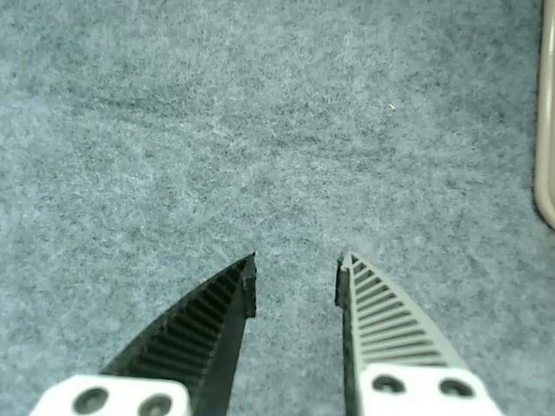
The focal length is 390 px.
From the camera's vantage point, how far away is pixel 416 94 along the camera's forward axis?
0.146 meters

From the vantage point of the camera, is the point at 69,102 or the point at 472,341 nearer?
the point at 472,341

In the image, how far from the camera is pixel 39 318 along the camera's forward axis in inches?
5.51

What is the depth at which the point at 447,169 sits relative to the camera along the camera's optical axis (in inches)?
5.58

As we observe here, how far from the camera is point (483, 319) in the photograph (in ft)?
0.434

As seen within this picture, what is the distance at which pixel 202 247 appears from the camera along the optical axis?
0.464ft

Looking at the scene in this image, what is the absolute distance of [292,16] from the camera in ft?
0.503

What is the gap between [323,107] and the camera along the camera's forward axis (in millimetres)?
147

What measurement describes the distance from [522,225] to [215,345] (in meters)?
0.113

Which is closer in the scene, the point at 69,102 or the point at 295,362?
the point at 295,362

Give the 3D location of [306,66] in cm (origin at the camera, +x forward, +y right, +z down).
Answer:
(14.9, 1.1, -5.4)

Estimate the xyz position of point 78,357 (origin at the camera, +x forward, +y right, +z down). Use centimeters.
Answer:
(13.6, -6.9, 5.2)

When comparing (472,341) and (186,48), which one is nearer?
(472,341)

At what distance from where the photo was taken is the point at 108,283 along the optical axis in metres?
0.141

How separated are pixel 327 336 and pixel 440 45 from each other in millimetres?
116

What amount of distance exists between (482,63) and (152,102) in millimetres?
126

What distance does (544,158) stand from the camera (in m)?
0.138

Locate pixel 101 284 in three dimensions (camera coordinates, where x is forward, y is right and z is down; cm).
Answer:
(14.1, -6.3, 2.7)

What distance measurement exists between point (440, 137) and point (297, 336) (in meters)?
0.088

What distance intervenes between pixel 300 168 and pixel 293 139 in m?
0.012

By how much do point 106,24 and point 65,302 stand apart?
0.110 metres
